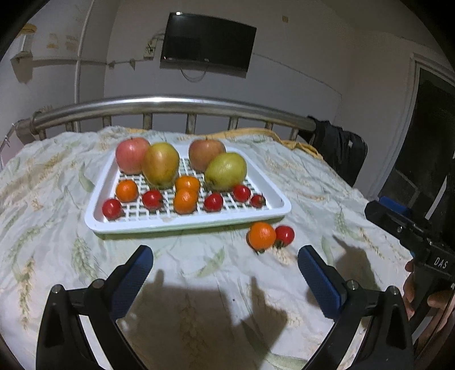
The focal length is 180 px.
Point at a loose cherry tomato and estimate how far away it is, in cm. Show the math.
Pixel: (284, 235)
Endpoints: (284, 224), (285, 246)
Apparent span = √((285 − 284)² + (246 − 224)²) = 22 px
Real span ≈ 3.2 cm
Distance from the camera = focal length × real span / apparent span = 180 × 3.2 / 22 = 26.2 cm
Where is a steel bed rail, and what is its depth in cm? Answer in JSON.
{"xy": [170, 107], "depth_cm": 45.1}
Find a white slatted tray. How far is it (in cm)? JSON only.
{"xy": [187, 222], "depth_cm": 20.7}
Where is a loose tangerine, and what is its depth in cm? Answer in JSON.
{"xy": [261, 235], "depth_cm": 22.7}
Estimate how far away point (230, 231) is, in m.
0.26
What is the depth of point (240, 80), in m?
1.36
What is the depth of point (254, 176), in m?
0.37
